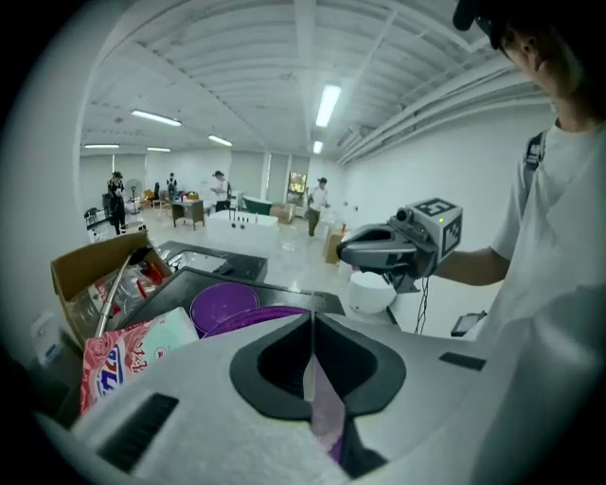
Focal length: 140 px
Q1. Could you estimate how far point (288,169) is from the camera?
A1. Looks like 182.5 in.

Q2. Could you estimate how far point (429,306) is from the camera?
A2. Looks like 46.0 in.

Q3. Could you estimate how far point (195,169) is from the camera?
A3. Looks like 166.7 in.

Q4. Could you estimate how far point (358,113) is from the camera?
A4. Looks like 71.9 in.

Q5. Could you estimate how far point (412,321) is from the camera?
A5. Looks like 52.5 in.

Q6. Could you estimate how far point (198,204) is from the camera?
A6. Looks like 127.3 in.

